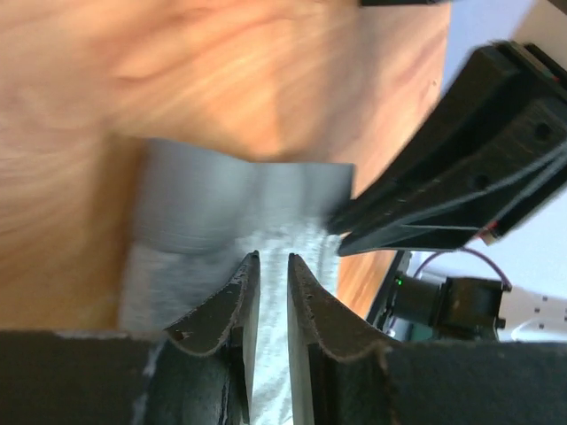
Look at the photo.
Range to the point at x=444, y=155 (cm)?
20.0 centimetres.
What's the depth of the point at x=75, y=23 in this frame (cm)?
Estimated at 9.4 centimetres.
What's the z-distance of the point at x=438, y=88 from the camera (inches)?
The point at x=438, y=88 sits about 22.5 inches away.
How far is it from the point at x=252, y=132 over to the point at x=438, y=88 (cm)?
Estimated: 49.0 centimetres.
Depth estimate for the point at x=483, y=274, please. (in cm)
I'd estimate 78.8 centimetres.
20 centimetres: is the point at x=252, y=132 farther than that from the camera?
No
